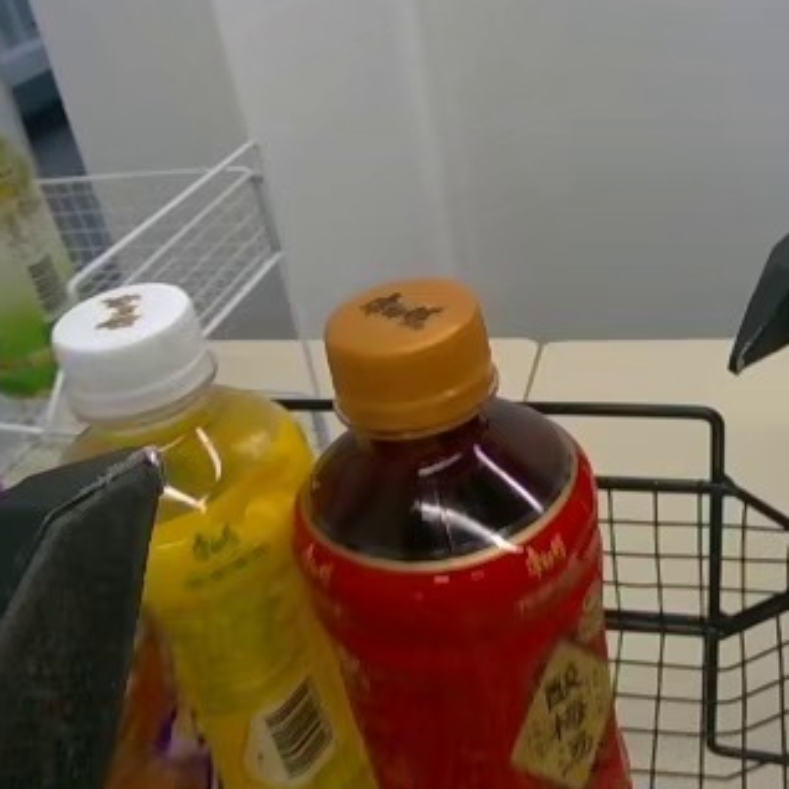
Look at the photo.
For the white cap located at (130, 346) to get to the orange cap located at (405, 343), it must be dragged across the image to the right.
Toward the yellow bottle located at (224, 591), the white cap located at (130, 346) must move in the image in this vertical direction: down.
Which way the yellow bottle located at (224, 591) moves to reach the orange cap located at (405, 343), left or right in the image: right.
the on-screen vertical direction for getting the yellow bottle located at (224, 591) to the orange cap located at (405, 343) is up
